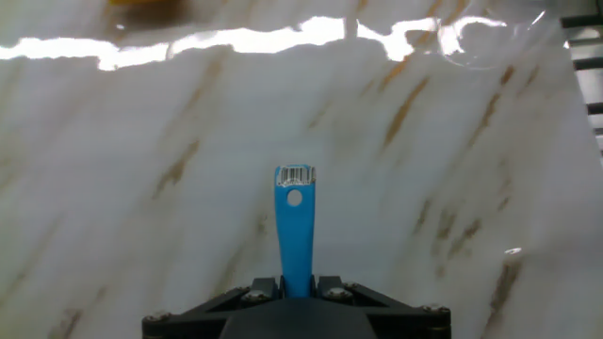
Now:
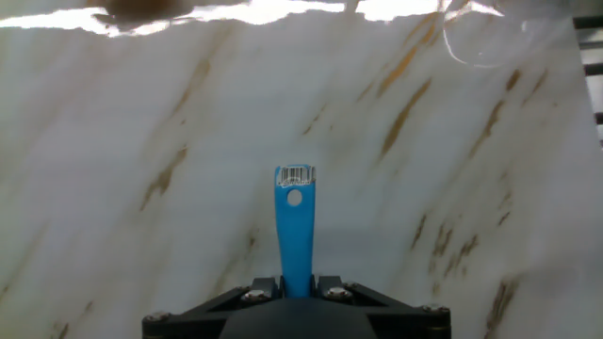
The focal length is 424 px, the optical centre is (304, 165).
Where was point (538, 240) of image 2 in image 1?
[538, 224]
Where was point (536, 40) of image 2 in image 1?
[527, 38]
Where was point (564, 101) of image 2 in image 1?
[557, 93]
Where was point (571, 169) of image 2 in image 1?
[567, 156]
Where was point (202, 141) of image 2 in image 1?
[216, 138]
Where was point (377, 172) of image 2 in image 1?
[380, 163]
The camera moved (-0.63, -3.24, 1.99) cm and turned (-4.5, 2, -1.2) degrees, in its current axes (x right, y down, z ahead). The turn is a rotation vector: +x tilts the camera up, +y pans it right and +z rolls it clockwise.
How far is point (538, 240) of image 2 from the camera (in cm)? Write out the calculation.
In image 1: (538, 224)
Lens distortion: small
Corrected for the turn = (538, 224) rotated by (4.5, -2, 1.2) degrees = (516, 194)
Parallax in y = 194 − 240 = -46 px
Pixels from centre = 194 − 165 = 29 px
Depth = (focal length × move down − pixels from centre × move ahead) ÷ parallax = (424 × (-3.24) − 29 × 1.99) ÷ (-46) = (-1373.76 − 57.71) ÷ (-46) = -1431.47 ÷ (-46) = 31.1 cm
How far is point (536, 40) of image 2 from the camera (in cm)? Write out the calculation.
In image 1: (527, 38)
Lens distortion: small
Corrected for the turn = (527, 38) rotated by (4.5, -2, 1.2) degrees = (517, 8)
Parallax in y = 8 − 40 = -32 px
Pixels from centre = 8 − 165 = -157 px
Depth = (focal length × move down − pixels from centre × move ahead) ÷ parallax = (424 × (-3.24) − (-157) × 1.99) ÷ (-32) = (-1373.76 − (-312.43)) ÷ (-32) = -1061.33 ÷ (-32) = 33.2 cm
